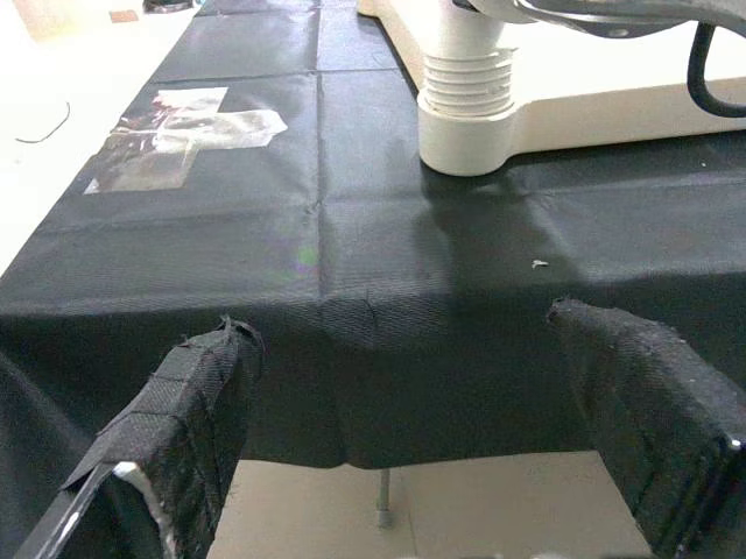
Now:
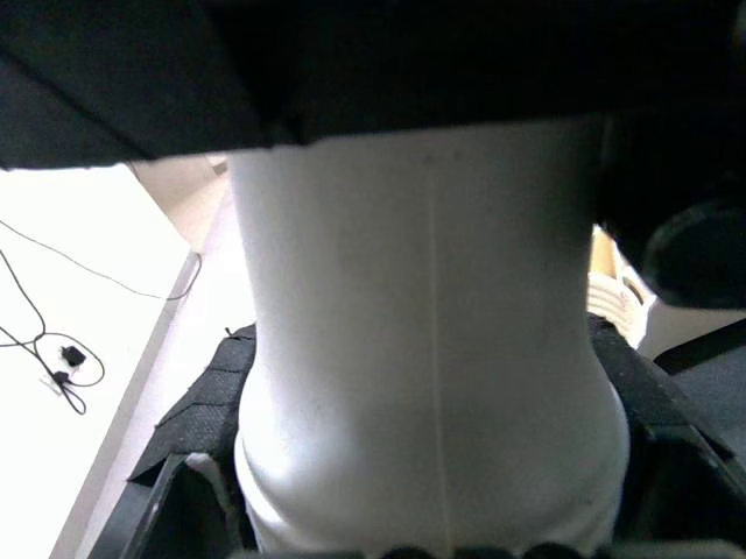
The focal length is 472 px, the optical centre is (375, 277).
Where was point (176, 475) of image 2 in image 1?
on the gripper
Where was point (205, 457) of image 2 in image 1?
moved
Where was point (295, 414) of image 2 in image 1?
out of view
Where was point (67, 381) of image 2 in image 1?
out of view
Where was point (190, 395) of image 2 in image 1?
on the gripper
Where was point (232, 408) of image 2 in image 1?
on the gripper
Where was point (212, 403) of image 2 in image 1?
on the gripper
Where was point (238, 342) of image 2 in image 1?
on the gripper
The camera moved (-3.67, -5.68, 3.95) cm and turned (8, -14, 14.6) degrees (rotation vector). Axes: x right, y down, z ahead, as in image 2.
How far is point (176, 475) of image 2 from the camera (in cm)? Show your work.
Same point in image 1: it moves with the camera, so can't triangulate
Depth by eye ≈ 5.8 cm
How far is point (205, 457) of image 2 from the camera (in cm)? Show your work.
Same point in image 1: it moved, so can't triangulate
Depth by eye ≈ 6.0 cm
